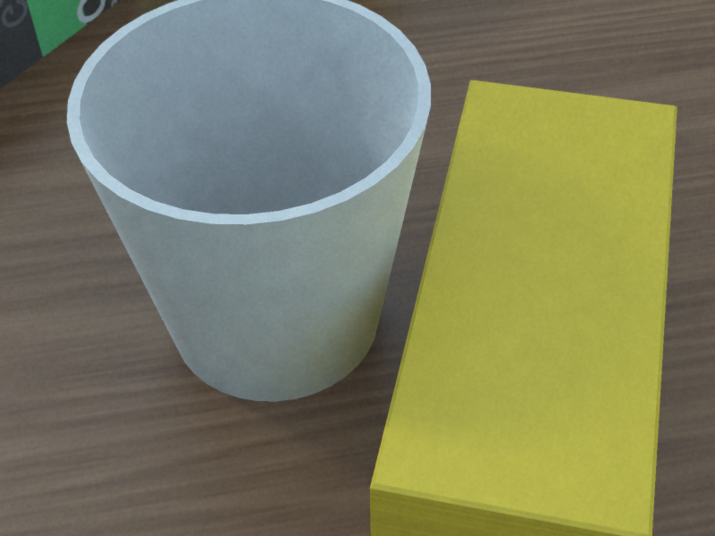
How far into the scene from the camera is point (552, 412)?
10.10 inches

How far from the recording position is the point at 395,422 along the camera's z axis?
0.256 m

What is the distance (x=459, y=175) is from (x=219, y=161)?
0.071 meters

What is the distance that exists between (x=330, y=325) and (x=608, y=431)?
0.076 metres

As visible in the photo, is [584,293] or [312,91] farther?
[312,91]

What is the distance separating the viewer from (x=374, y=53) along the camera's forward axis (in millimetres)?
292

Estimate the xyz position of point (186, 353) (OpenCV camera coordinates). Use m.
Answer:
(-0.047, 0.024, 0.310)

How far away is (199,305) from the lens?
0.276 meters

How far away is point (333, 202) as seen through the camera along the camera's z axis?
0.246 meters

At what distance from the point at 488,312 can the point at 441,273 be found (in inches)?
0.66

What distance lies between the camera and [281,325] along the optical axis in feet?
0.919

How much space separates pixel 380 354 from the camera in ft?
1.067

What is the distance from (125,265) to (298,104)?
0.079 m

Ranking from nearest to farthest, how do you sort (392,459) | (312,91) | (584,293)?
1. (392,459)
2. (584,293)
3. (312,91)

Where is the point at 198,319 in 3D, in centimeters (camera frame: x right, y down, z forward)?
(-4.0, 1.3, 28.2)

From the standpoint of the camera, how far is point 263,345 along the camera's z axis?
287 millimetres

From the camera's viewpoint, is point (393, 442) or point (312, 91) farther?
point (312, 91)

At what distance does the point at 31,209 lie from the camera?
0.367 meters

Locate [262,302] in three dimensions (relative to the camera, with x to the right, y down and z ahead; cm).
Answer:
(-2.3, 0.8, 26.9)

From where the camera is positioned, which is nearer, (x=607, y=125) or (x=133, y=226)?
(x=133, y=226)

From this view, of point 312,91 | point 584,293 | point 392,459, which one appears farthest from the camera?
point 312,91

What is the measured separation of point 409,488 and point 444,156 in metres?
0.161

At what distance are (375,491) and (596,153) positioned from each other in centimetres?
12.2
